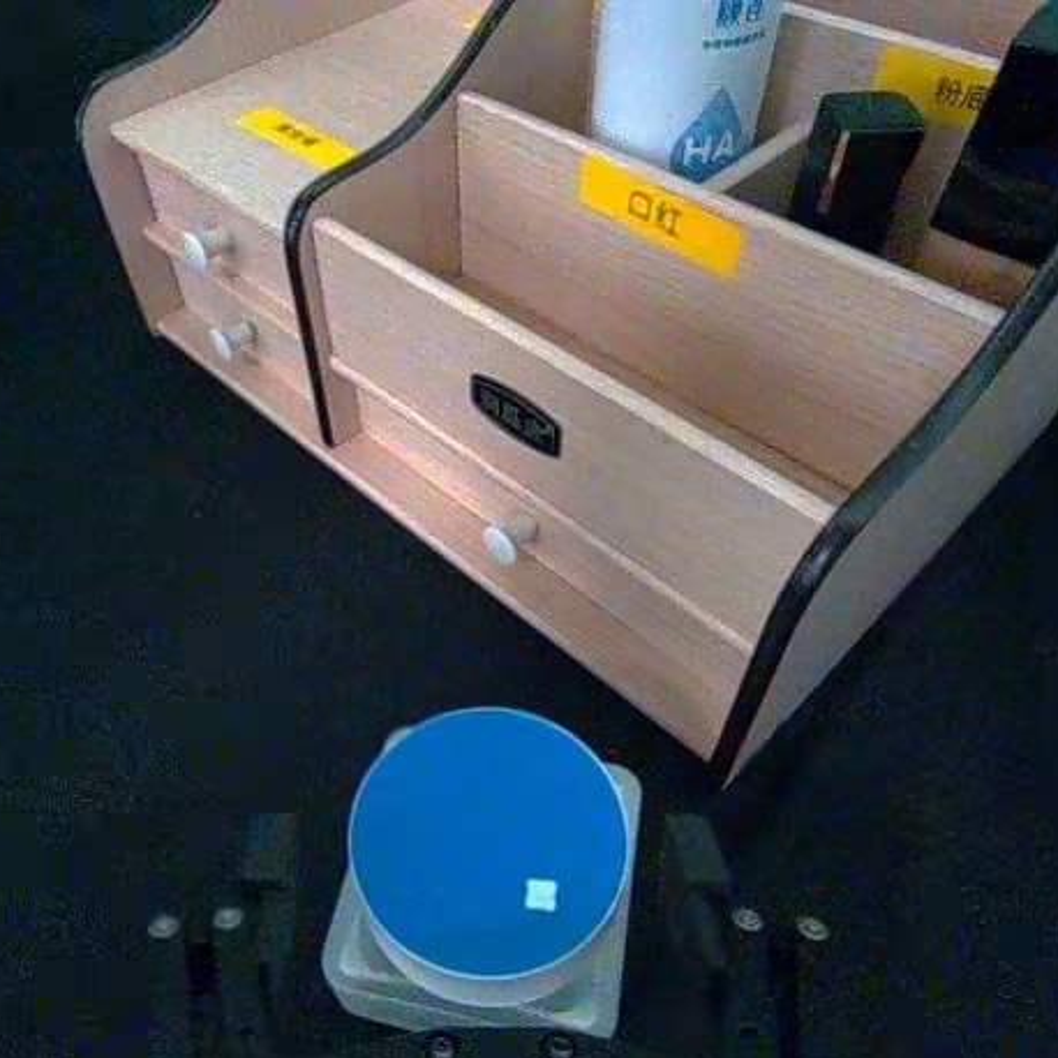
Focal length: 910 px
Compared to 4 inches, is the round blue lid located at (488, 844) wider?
No
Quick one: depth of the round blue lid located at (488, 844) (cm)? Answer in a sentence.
The z-distance from the camera to the round blue lid located at (488, 844) is 16.4 centimeters.
